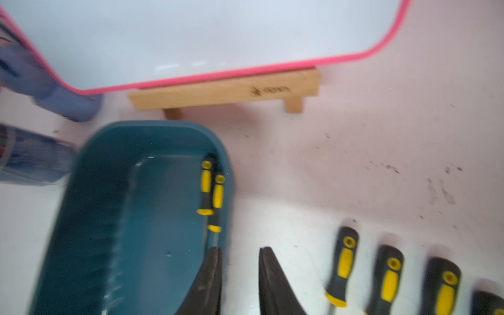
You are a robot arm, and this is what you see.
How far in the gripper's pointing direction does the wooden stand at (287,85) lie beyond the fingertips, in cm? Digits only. 10.3
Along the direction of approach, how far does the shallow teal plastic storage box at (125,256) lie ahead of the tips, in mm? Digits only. 71
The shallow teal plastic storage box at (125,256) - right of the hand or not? no
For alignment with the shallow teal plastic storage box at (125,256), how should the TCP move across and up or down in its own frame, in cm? left: 14.0, down: 9.9
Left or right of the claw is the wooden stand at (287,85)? right
